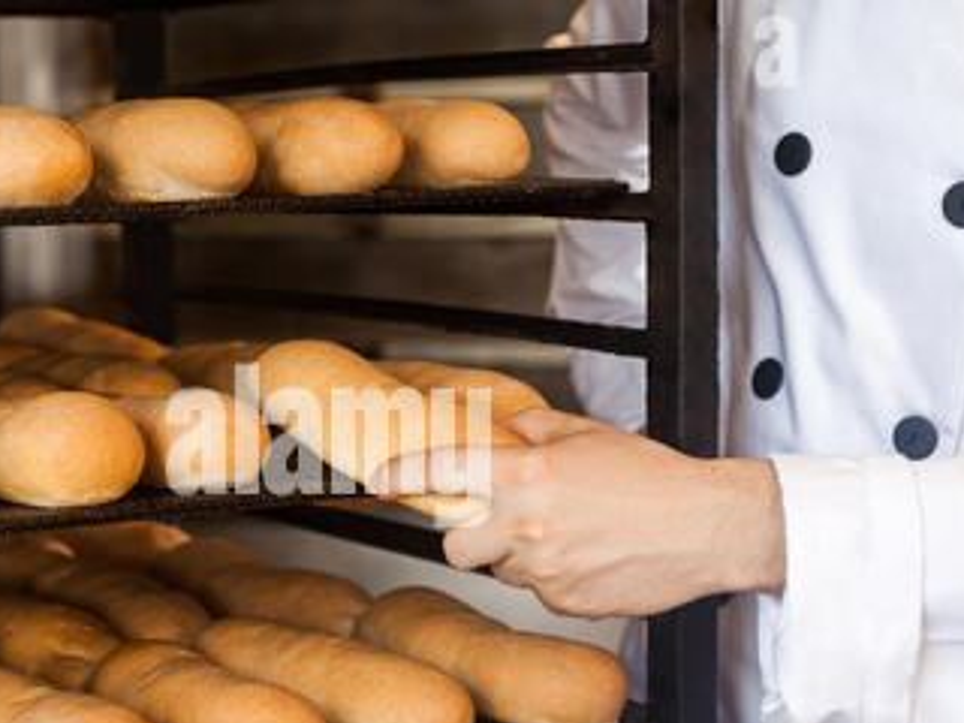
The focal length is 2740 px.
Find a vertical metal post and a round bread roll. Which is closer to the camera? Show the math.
Vertical metal post: pixel (146, 236), depth ≈ 150.3 cm
Round bread roll: pixel (170, 149), depth ≈ 116.8 cm
Depths: 116.8 < 150.3
Closer to the camera: round bread roll
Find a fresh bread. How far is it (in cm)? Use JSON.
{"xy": [347, 685], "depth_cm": 119.2}
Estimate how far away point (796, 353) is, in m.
1.215
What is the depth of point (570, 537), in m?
1.061
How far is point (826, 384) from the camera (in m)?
1.210
